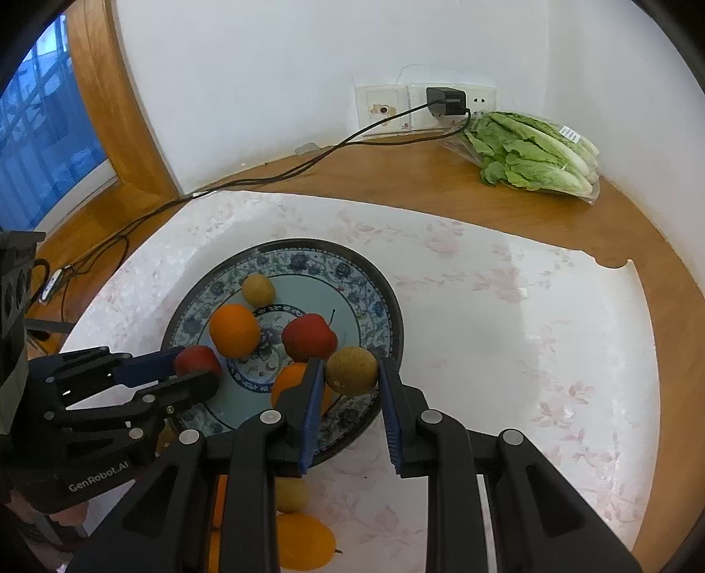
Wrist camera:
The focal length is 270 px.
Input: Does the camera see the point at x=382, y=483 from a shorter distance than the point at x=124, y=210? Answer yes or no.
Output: yes
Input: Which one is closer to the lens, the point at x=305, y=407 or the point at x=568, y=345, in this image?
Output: point at x=305, y=407
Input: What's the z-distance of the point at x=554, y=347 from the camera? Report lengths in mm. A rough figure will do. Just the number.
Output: 147
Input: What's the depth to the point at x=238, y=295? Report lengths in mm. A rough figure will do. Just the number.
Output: 207
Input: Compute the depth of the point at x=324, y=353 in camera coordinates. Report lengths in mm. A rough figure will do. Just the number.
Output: 150
